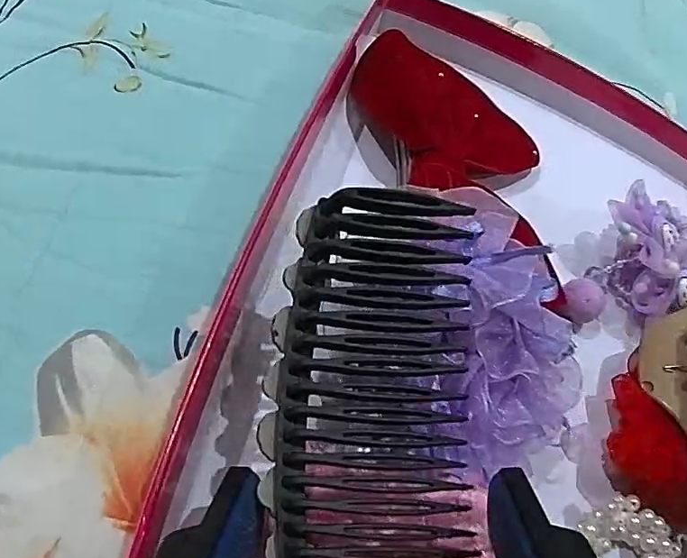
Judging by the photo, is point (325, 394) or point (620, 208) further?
point (620, 208)

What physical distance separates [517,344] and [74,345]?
0.125 m

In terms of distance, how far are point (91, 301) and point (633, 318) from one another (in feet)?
0.638

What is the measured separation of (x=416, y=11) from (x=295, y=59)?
60 mm

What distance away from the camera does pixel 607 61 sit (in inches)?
10.83

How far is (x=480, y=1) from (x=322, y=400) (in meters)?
0.237

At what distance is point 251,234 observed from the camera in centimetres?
14.8

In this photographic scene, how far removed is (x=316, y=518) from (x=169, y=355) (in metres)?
0.070

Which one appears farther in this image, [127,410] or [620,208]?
[620,208]

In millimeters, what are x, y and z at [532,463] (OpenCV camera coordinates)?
(60, 58, 163)

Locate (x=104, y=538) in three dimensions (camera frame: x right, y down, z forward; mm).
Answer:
(-64, 66, 125)

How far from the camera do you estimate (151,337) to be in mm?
156

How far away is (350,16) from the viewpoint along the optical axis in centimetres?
23.9

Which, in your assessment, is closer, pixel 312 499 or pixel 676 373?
pixel 312 499

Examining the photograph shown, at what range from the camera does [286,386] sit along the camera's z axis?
118 millimetres

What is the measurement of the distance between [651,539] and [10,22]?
1.061 ft

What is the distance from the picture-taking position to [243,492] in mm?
104

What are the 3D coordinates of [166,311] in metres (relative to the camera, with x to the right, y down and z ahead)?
(-0.053, 0.009, 0.161)

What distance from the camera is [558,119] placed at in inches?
9.80

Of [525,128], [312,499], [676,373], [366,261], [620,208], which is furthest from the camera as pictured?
[525,128]

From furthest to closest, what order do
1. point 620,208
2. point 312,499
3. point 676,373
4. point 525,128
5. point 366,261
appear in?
point 525,128 > point 620,208 > point 676,373 > point 366,261 > point 312,499

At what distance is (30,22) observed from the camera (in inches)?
7.80

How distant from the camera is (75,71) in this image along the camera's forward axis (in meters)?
0.193
